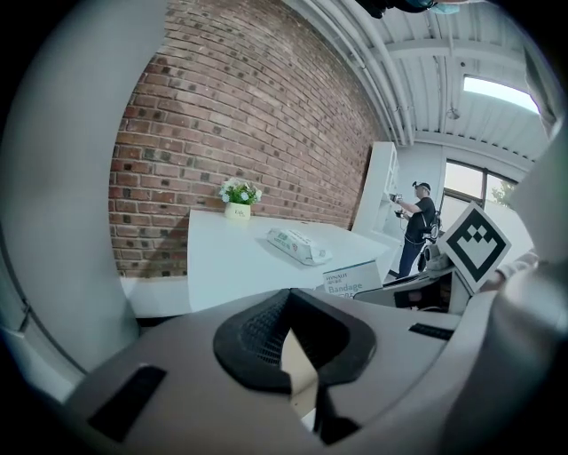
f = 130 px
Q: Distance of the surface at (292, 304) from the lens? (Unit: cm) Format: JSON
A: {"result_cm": 9.9}
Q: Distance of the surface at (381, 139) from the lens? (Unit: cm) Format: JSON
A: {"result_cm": 166.9}
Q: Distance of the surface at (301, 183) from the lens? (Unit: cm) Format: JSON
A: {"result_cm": 94.6}
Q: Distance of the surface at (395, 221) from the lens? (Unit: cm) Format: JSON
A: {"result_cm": 204.8}
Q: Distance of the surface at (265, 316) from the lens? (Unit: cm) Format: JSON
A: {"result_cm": 7.7}
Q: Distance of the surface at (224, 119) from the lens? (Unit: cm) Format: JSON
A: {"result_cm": 51.2}
